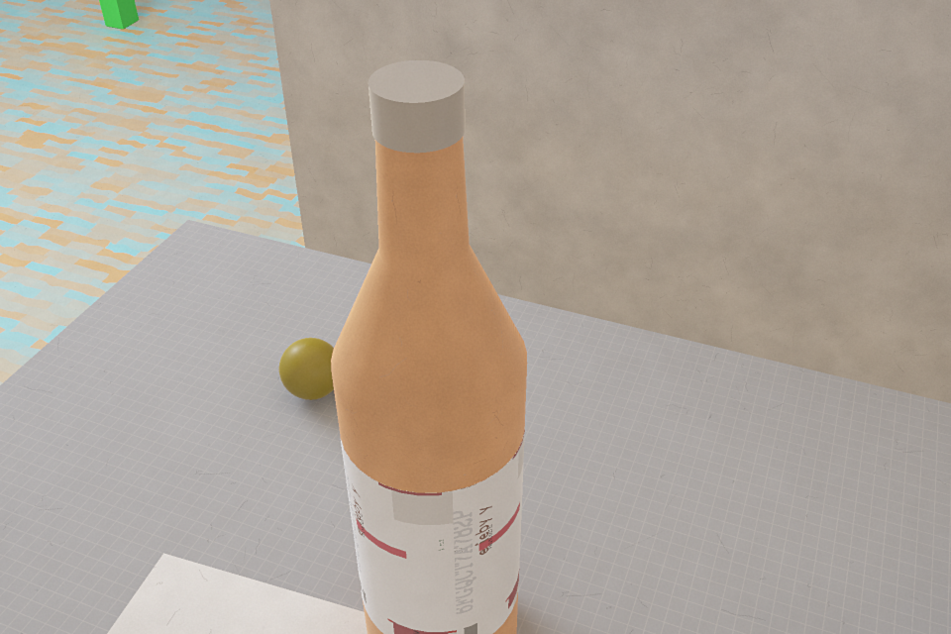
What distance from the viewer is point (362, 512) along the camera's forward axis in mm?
394

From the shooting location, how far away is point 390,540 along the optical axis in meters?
0.39

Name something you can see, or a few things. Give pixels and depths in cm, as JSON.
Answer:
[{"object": "bottle", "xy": [430, 384], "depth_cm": 33.8}]

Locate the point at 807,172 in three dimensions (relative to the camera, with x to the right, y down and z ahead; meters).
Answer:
(0.259, -0.112, 0.748)

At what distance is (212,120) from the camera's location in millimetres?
2576

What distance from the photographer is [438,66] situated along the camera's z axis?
0.31 metres

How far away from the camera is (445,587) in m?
0.40

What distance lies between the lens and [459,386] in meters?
0.34

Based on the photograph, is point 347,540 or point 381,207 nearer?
point 381,207

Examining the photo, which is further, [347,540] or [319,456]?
[319,456]

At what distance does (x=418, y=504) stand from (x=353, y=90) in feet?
1.88

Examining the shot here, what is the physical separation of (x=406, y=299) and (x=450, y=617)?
164 millimetres

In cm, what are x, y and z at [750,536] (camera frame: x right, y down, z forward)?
(15.3, 12.2, 53.4)

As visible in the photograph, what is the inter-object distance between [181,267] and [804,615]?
1.635 ft

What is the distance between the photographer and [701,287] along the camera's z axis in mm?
850

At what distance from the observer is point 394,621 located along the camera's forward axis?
1.406 feet

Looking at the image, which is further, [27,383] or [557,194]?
[557,194]
